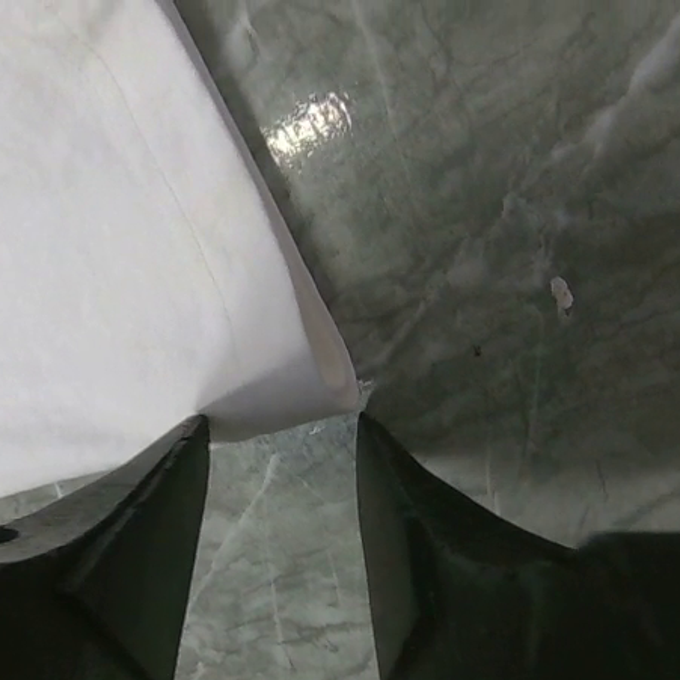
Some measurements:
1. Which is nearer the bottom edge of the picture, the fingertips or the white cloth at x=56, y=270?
the fingertips
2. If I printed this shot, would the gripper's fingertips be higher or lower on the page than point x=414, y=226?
lower
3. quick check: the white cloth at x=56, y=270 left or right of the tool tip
left
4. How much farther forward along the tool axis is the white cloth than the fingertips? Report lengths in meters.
0.039 m
